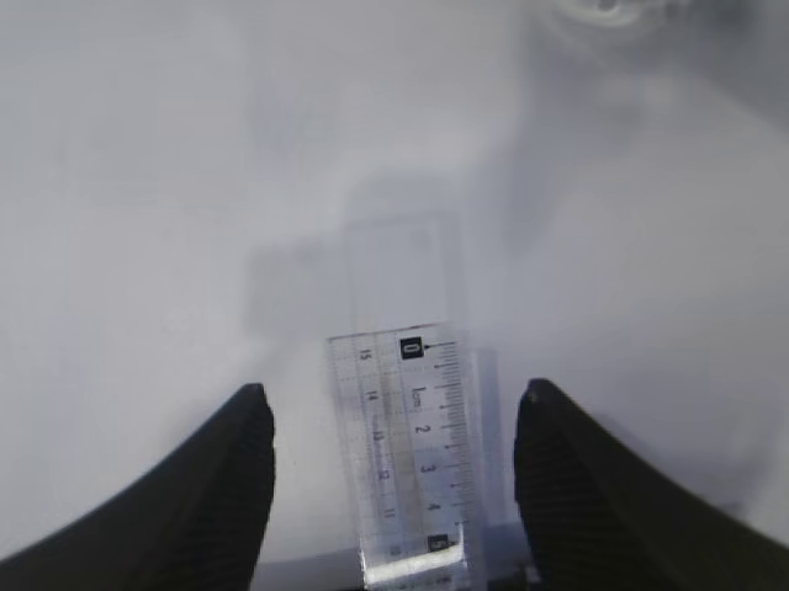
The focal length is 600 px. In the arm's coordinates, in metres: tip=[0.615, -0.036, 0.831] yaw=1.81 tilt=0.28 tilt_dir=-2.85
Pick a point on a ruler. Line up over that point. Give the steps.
Ruler: pixel (398, 378)
Spot straight below the gripper: (390, 366)
Gap right in the image ≈ 0.002 m
Gap up in the image ≈ -0.004 m
Image right, in the arm's axes = (cos(yaw), sin(yaw)) = (cos(1.81), sin(1.81)) = (-0.237, 0.972)
Image up, in the arm's axes = (-sin(yaw), cos(yaw)) = (-0.972, -0.237)
Move = gap right × image right + gap up × image up = 0.002 × (-0.237, 0.972) + (-0.004) × (-0.972, -0.237) = (0.003, 0.003) m
Goal = tip + move = (0.615, -0.036) + (0.003, 0.003) = (0.618, -0.033) m
Length of the move = √(0.003² + 0.003²) = 0.004 m
Lined up to begin with (within 0.02 m)? 0.004 < 0.02, so yes
